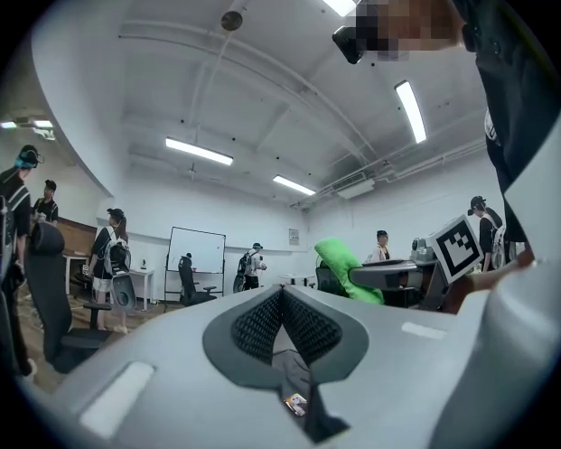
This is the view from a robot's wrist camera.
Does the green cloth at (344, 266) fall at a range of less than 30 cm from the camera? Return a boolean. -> True
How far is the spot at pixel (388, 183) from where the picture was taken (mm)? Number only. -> 2819
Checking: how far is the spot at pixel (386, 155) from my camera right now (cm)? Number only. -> 204.6
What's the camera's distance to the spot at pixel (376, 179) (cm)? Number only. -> 267.7
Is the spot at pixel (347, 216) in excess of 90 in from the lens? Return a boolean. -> True
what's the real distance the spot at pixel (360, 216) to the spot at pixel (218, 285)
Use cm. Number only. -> 403.3
